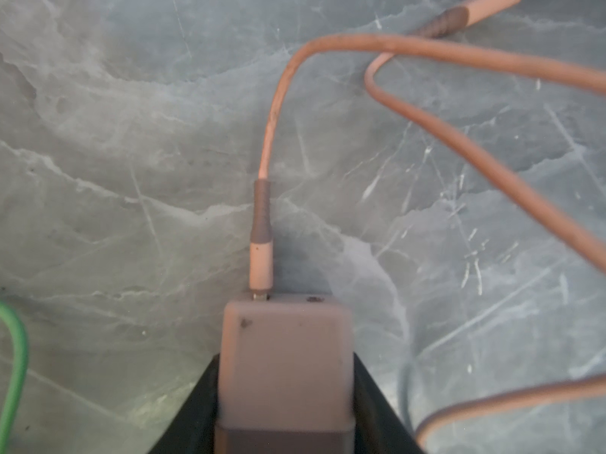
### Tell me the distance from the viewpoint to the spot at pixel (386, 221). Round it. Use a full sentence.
The spot at pixel (386, 221) lies at roughly 11 cm from the camera.

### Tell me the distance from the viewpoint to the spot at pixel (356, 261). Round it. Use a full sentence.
The spot at pixel (356, 261) lies at roughly 10 cm from the camera.

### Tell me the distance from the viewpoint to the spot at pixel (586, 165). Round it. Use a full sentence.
The spot at pixel (586, 165) lies at roughly 11 cm from the camera.

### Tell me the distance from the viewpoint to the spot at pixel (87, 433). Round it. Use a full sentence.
The spot at pixel (87, 433) lies at roughly 9 cm from the camera.

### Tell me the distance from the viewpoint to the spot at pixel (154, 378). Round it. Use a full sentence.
The spot at pixel (154, 378) lies at roughly 10 cm from the camera.

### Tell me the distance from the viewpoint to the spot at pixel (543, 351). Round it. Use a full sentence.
The spot at pixel (543, 351) lies at roughly 11 cm from the camera.

